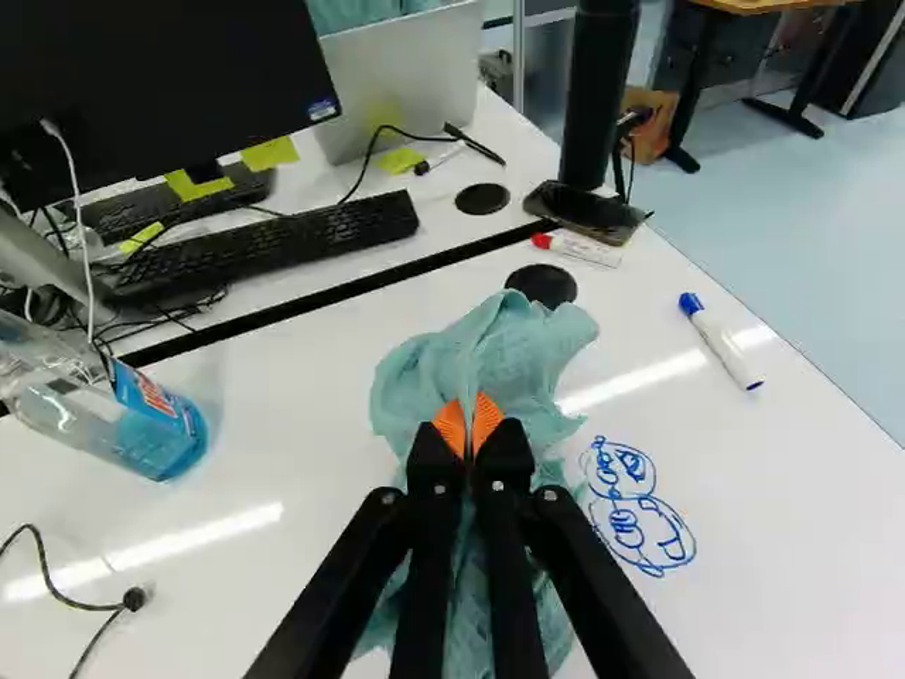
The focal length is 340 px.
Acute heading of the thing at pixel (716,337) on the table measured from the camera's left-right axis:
80 degrees
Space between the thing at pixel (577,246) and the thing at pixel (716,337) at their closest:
0.084 m
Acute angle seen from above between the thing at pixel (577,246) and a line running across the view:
32 degrees
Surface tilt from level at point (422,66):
69 degrees
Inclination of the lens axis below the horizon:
52 degrees
